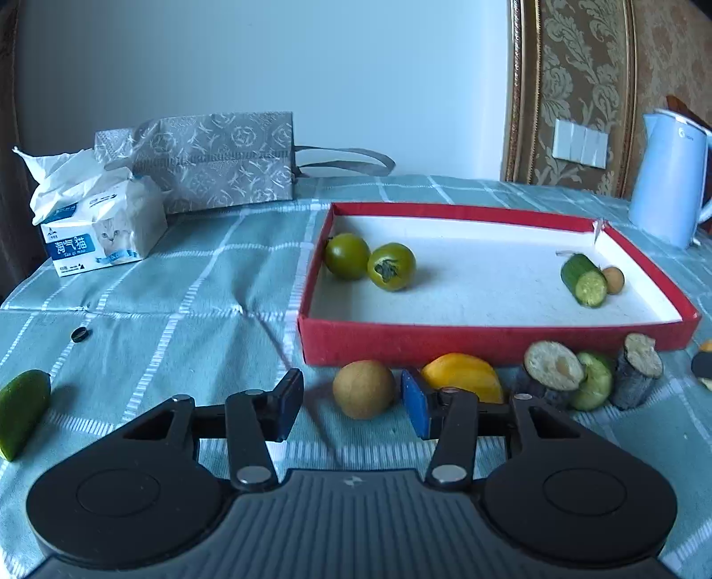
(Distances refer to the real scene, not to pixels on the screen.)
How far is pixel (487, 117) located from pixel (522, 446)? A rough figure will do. about 73 centimetres
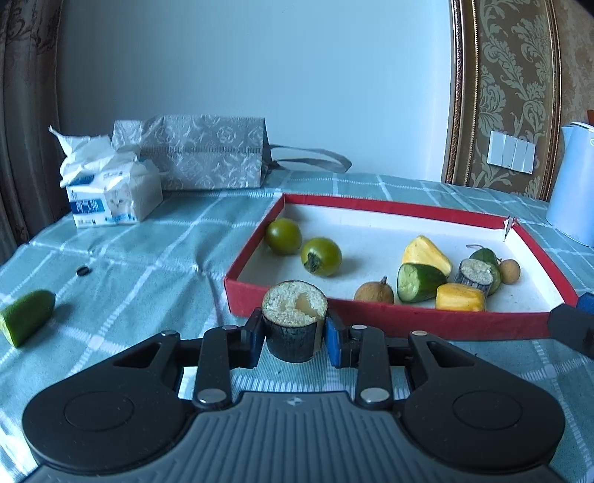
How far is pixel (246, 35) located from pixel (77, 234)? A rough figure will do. about 61 centimetres
